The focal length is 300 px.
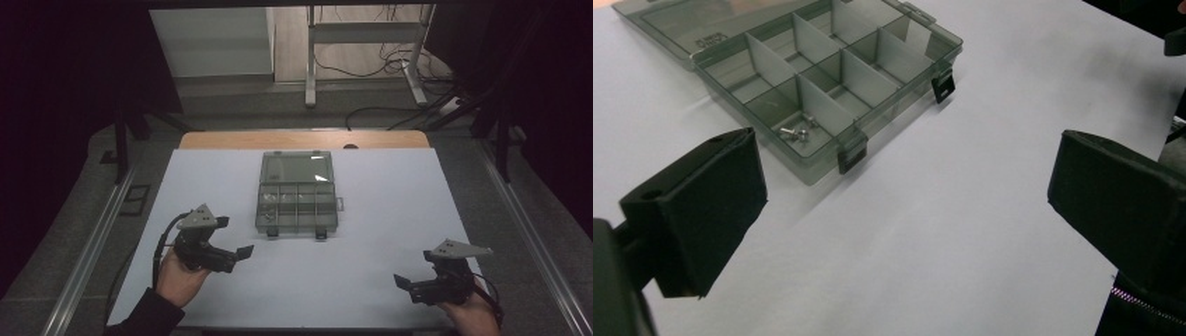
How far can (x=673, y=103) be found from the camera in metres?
0.249

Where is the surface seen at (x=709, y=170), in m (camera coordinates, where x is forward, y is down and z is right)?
(0.068, 0.000, -0.040)

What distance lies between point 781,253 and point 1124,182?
7.35 inches

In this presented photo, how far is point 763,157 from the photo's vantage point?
23.5 centimetres

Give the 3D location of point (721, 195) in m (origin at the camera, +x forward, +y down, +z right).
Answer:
(0.071, 0.006, -0.040)

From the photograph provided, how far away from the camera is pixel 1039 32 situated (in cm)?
40.0

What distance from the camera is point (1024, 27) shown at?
1.319 feet

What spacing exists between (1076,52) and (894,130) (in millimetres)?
290

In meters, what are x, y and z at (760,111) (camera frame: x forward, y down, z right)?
(0.224, -0.042, -0.096)

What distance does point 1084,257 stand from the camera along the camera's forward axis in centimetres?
23.1

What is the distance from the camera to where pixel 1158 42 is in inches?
17.21

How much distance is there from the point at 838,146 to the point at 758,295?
0.106 meters

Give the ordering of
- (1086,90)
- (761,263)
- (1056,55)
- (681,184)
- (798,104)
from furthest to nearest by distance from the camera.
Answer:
1. (1056,55)
2. (1086,90)
3. (798,104)
4. (761,263)
5. (681,184)

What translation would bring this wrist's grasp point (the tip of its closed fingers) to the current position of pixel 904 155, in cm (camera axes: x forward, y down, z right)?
(14.8, -0.5, 0.8)

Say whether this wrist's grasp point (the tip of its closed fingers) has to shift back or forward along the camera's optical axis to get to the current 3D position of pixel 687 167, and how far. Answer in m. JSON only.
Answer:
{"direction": "back", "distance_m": 0.041}

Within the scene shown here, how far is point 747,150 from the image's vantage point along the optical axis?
83mm

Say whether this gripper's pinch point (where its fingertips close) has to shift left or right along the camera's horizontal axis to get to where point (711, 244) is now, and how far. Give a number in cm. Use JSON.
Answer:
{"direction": "left", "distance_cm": 4.5}

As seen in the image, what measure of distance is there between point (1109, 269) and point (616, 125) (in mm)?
393

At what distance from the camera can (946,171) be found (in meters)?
0.253

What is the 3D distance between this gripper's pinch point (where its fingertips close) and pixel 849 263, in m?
0.119

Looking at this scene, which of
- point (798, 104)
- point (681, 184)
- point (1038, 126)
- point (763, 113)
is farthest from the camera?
point (1038, 126)

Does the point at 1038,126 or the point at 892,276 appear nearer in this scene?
the point at 892,276

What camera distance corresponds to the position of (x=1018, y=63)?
1.163 ft

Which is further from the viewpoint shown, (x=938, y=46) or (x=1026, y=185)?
(x=938, y=46)

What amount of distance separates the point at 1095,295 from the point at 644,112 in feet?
1.214

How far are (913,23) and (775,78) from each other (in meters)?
0.148

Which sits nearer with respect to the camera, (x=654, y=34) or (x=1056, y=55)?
(x=654, y=34)
